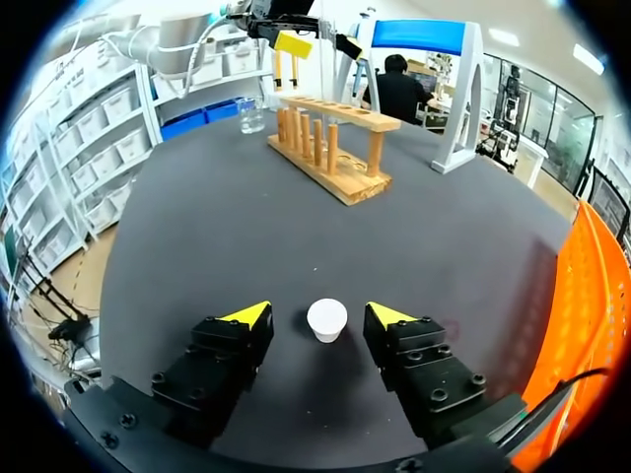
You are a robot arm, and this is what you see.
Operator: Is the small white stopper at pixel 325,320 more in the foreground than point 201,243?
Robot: yes
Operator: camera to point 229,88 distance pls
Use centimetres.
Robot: About 173.5 centimetres.
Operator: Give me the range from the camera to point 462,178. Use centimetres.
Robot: I'd estimate 26.4 centimetres.
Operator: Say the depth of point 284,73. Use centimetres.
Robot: It's roughly 189.4 centimetres from the lens.
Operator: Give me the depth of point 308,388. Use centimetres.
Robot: That's 9.6 centimetres.
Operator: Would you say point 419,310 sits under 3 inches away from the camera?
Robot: no
